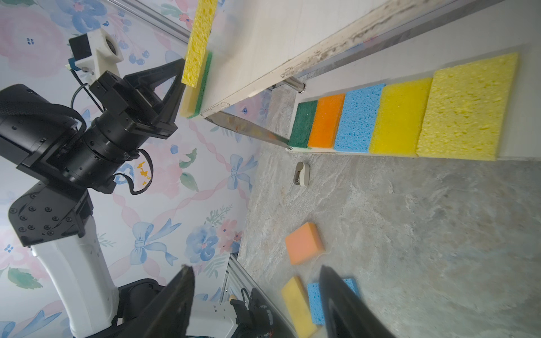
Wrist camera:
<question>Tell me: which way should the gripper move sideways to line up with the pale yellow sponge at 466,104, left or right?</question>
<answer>Right</answer>
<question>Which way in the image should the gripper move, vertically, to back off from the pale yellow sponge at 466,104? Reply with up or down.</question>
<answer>Down</answer>
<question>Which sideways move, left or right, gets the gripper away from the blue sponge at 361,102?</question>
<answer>Left</answer>
